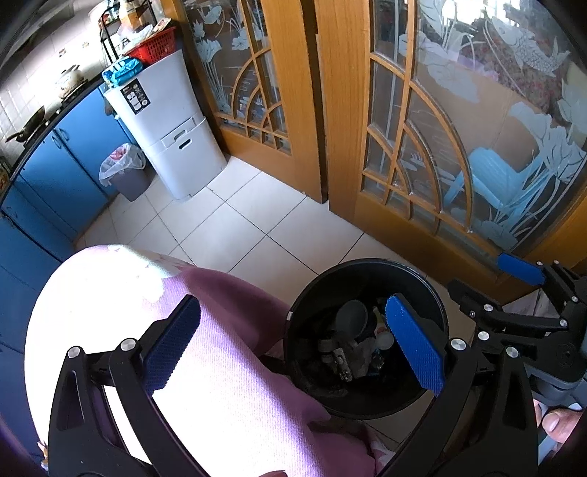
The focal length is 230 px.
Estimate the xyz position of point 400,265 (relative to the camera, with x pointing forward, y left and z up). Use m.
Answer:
(0.283, -0.147, -0.039)

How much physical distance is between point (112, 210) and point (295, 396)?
1665mm

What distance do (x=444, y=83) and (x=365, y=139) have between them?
0.871 ft

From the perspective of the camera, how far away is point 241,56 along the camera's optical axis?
56.6 centimetres

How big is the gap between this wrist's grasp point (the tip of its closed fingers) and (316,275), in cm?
67.6

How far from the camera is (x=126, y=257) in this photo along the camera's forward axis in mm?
191

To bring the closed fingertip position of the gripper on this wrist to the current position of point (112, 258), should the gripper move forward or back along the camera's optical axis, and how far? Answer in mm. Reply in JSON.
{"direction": "forward", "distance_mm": 64}

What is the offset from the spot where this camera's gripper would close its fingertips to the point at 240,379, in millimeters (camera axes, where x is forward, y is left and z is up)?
(-4, 35, -61)

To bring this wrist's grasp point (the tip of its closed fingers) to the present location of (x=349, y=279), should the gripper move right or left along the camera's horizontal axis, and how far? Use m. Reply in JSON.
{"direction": "right", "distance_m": 0.091}

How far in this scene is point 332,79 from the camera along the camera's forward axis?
0.441 meters

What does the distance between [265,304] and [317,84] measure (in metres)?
0.546

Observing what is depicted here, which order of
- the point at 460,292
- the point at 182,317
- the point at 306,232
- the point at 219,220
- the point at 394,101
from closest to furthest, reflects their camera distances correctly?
the point at 182,317 → the point at 460,292 → the point at 394,101 → the point at 306,232 → the point at 219,220

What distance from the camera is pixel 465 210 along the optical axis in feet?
1.451

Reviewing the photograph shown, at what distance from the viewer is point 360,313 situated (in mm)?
426

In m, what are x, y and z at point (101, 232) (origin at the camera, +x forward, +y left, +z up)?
(1.104, 1.266, 0.024)

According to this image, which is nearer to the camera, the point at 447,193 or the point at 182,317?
the point at 182,317

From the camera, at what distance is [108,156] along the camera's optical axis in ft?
3.401

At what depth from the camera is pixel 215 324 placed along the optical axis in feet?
0.491

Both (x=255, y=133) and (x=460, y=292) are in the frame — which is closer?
(x=460, y=292)

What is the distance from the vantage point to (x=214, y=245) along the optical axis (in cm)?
92.0

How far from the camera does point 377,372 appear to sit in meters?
0.394

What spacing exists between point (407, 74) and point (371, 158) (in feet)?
0.917

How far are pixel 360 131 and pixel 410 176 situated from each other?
17.4cm

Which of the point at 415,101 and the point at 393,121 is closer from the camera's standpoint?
the point at 415,101

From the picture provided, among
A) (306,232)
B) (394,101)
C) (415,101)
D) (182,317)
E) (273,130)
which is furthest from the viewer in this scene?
(306,232)

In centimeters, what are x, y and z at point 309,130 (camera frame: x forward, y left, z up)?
(64.8, -5.1, 32.8)

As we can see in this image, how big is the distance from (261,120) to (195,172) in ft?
1.509
